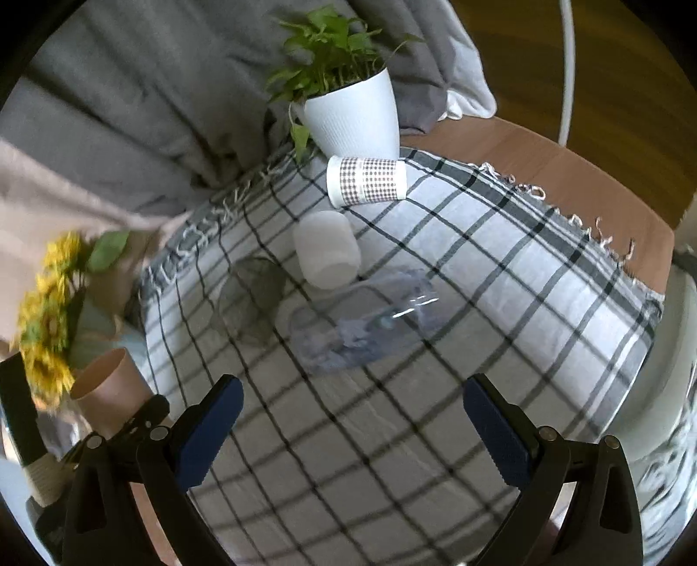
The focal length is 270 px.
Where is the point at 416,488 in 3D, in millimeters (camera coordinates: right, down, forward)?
(56, 164, 186)

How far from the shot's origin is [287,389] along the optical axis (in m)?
0.268

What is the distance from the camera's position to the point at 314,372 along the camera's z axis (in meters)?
0.268

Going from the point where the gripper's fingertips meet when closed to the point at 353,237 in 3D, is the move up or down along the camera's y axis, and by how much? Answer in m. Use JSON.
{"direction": "up", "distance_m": 0.101}

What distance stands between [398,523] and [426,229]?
0.310m

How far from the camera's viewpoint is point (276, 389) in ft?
0.891

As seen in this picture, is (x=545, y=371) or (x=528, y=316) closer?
(x=545, y=371)

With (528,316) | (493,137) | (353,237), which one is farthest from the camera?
(493,137)

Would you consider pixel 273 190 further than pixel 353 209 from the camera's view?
Yes

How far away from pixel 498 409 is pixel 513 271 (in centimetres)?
21.4

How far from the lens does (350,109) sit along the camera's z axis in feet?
0.858

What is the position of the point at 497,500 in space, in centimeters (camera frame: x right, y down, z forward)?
(12.4, 17.2, 15.6)

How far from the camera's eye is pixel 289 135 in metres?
0.424

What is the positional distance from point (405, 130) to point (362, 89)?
188 millimetres

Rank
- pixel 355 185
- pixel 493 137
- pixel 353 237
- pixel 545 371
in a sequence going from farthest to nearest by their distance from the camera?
pixel 493 137 → pixel 355 185 → pixel 353 237 → pixel 545 371

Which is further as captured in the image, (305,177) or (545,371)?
(305,177)

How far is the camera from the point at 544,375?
190 mm

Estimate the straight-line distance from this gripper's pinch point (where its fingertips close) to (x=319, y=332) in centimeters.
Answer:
8.5

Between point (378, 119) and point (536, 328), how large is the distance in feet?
1.004

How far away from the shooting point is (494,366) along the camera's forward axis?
0.695 feet

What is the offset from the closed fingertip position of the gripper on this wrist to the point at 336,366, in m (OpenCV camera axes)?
(-0.014, 0.018, 0.085)

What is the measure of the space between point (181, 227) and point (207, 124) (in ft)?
0.673

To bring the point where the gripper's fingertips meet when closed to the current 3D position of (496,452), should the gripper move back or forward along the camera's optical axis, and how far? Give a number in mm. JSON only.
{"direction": "back", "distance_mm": 56}

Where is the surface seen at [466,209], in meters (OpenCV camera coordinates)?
(0.139, -0.110, 0.293)

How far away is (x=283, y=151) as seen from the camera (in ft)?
1.413

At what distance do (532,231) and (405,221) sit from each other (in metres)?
0.157

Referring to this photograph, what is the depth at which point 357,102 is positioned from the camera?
25.6cm
